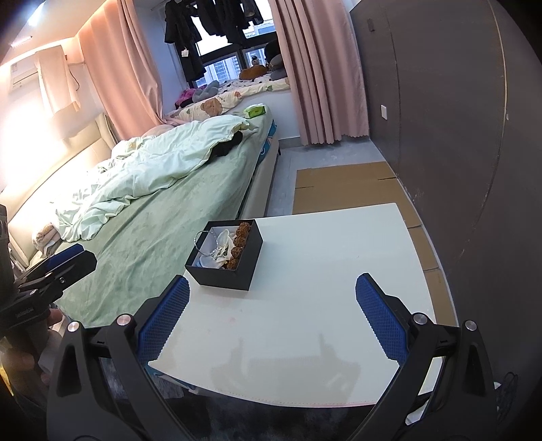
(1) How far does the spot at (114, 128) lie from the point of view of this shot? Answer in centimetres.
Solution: approximately 186.5 centimetres
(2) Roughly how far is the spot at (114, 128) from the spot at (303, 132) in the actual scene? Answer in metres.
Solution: approximately 2.268 metres
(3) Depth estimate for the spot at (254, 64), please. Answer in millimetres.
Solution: approximately 2112 millimetres
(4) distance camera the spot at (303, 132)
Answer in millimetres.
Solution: approximately 1667 millimetres
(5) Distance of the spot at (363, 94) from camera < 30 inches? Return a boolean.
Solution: false
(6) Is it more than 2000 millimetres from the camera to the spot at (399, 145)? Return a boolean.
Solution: false
